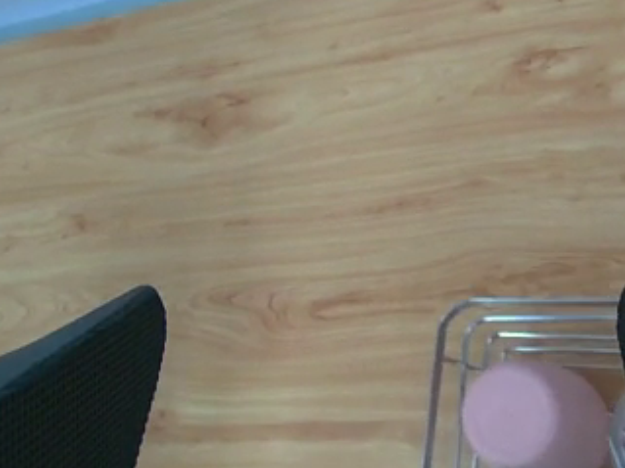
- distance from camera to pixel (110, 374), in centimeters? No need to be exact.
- 13cm
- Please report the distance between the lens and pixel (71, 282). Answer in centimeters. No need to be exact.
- 75cm
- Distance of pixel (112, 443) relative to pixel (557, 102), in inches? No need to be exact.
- 20in
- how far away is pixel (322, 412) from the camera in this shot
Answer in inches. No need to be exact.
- 23in
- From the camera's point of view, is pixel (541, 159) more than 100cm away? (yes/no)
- No
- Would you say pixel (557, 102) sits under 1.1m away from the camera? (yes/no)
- Yes
